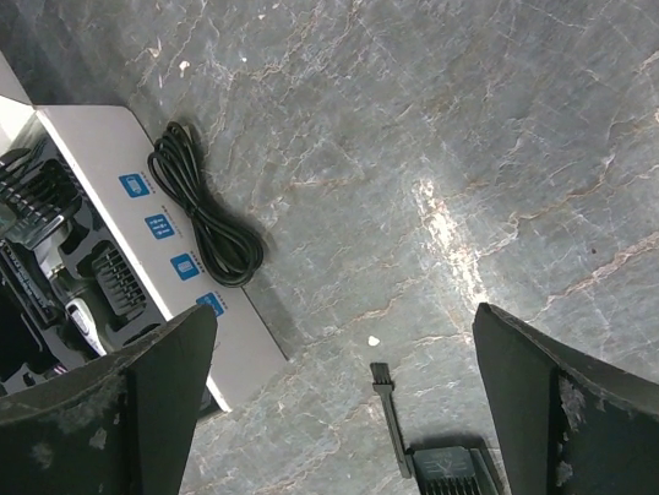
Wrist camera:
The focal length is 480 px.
1. Tell me how far into the scene the spot at pixel [178, 162] sits, measured from the camera.
(A) 53.4 cm
(B) 16.4 cm
(C) 29.6 cm
(C)
2. The spot at pixel [534, 368] is how far from the camera?
(A) 9.9 cm
(B) 4.0 cm
(C) 6.3 cm
(D) 2.6 cm
(A)
3. closer one? the spot at pixel [164, 16] / the spot at pixel [282, 480]
(A) the spot at pixel [282, 480]
(B) the spot at pixel [164, 16]
(B)
4. Identify whichever of the spot at pixel [513, 374] and the spot at pixel [224, 298] lies farther from the camera.
(A) the spot at pixel [513, 374]
(B) the spot at pixel [224, 298]
(B)
5. the depth at the spot at pixel [293, 293]?
(A) 30.5 cm
(B) 14.5 cm
(A)
6. Can you measure the spot at pixel [224, 298] to the spot at pixel [513, 374]?
(A) 11.4 cm
(B) 44.6 cm
(C) 22.6 cm
(C)
7. Any idea how far the spot at pixel [534, 368] is from the spot at pixel [282, 480]?
(A) 45.0 cm
(B) 31.4 cm
(B)
8. If you stretched a string from the spot at pixel [164, 16] straight to the spot at pixel [178, 162], how long would it be?
(A) 5.0 cm
(B) 1.6 cm
(C) 2.8 cm
(D) 8.9 cm
(D)
